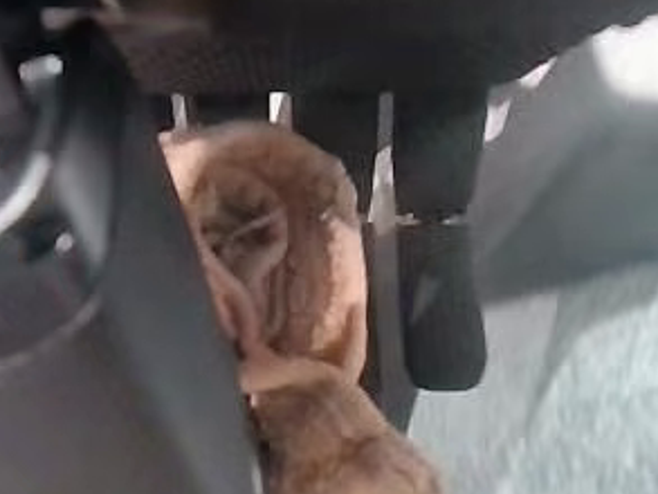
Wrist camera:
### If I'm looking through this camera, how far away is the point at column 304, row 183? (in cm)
about 10 cm

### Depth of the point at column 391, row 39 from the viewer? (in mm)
about 68 mm

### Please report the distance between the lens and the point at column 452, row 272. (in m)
about 0.13 m

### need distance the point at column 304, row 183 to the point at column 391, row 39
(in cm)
about 4 cm

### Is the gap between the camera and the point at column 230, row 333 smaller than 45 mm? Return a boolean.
false

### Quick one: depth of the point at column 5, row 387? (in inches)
about 2 in

